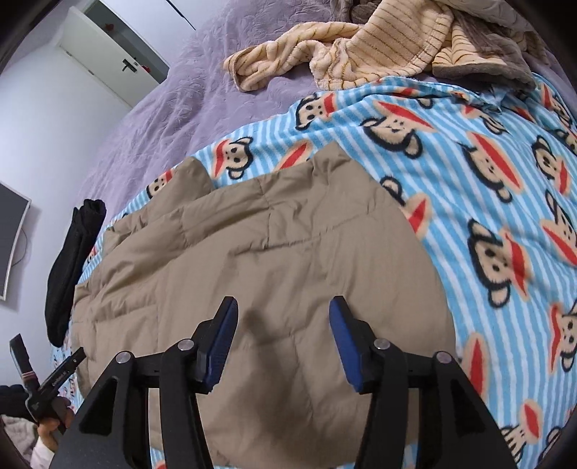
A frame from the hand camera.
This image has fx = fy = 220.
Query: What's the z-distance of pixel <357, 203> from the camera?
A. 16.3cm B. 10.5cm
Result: A
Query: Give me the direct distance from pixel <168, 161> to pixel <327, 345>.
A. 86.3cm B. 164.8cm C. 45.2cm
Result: C
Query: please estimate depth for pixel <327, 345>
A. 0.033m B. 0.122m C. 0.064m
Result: B
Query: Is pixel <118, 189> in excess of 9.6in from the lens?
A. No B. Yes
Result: B
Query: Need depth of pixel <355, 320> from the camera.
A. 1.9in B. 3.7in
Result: B
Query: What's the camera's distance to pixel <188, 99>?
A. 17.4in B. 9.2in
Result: A
